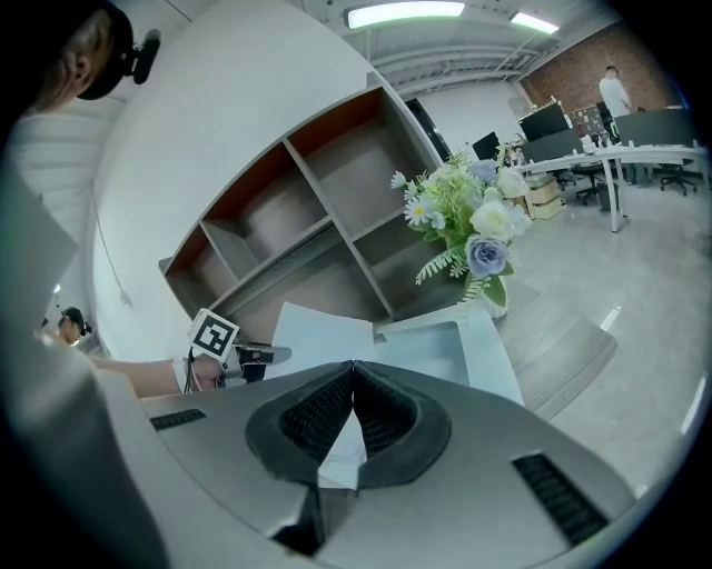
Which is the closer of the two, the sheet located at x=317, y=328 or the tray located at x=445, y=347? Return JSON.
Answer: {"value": "tray"}
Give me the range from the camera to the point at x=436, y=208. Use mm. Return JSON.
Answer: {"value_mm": 179}
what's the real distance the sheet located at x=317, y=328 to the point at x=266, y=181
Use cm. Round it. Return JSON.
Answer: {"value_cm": 43}
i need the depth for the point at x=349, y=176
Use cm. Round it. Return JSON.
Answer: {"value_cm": 43}
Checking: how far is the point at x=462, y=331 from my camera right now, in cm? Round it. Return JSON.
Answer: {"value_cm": 25}
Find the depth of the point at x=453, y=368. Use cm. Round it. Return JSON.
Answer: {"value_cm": 25}
